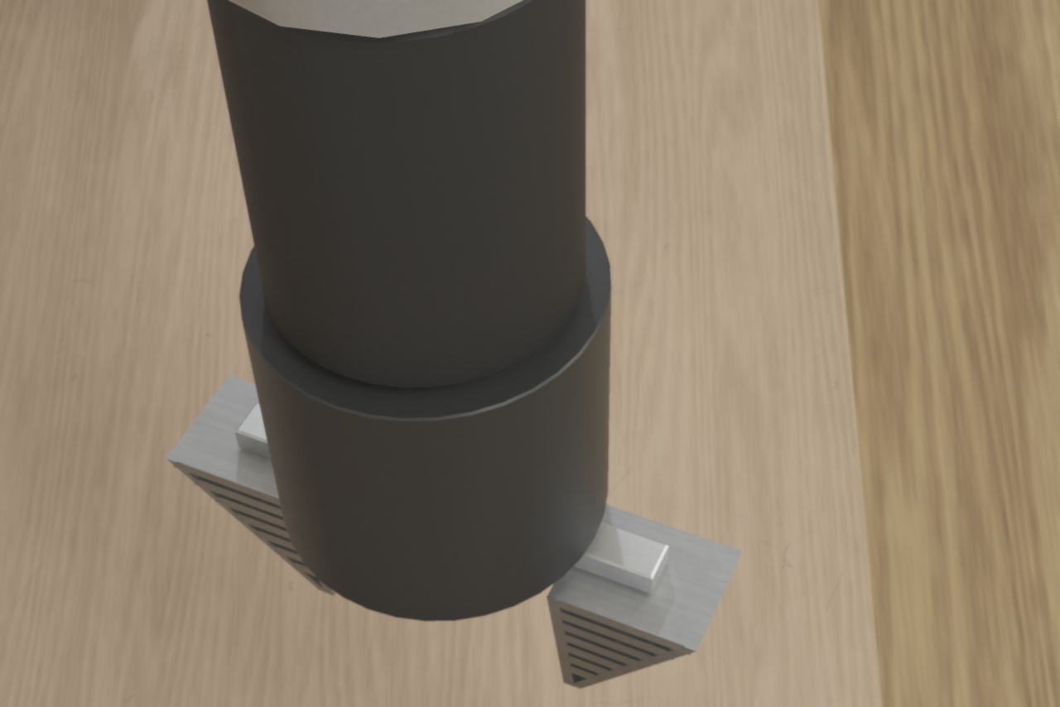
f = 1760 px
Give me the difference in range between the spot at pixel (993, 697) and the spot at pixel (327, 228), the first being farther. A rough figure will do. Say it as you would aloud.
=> one thousand nineteen millimetres
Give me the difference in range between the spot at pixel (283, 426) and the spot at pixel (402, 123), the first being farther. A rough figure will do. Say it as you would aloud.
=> sixty-two millimetres
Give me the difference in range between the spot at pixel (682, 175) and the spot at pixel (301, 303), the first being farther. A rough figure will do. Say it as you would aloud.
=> three hundred fifty-six millimetres
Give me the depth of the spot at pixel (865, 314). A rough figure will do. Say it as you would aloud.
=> one thousand four hundred thirty-six millimetres
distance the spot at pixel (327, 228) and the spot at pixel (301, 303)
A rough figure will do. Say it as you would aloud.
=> twenty-three millimetres
